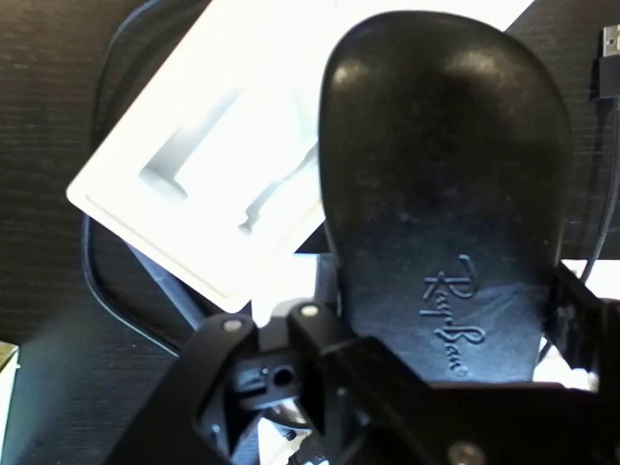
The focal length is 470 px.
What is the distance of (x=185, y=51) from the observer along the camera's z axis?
0.20m

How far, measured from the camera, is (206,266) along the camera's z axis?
0.761ft

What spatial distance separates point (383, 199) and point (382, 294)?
29 mm

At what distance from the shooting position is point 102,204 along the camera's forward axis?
0.22 m

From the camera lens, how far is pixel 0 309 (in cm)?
26.5

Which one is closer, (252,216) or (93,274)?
(252,216)

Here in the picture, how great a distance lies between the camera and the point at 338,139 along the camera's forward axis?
126 mm

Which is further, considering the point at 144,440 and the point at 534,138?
the point at 534,138

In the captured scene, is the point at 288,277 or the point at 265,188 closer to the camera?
the point at 265,188

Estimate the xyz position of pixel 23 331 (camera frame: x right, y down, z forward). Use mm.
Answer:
(-153, 53, 270)

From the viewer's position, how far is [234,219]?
22.6 cm

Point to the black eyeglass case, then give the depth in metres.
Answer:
(443, 161), 0.124 metres

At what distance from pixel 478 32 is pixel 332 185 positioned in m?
0.05

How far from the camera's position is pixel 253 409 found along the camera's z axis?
11.7cm

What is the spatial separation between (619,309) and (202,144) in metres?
0.17

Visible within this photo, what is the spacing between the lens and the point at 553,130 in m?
0.12

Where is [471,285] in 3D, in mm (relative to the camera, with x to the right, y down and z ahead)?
(48, 16, 137)

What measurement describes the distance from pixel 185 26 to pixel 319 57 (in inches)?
2.33

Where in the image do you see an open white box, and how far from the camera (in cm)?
(208,174), 22.2 cm
